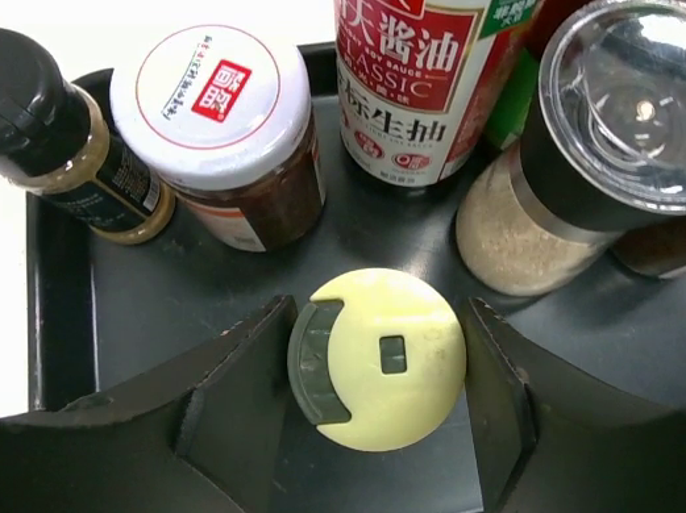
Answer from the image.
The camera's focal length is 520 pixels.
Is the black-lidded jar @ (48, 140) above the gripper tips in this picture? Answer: Yes
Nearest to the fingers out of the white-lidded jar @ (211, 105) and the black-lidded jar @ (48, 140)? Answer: The white-lidded jar
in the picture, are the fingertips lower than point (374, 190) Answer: Yes
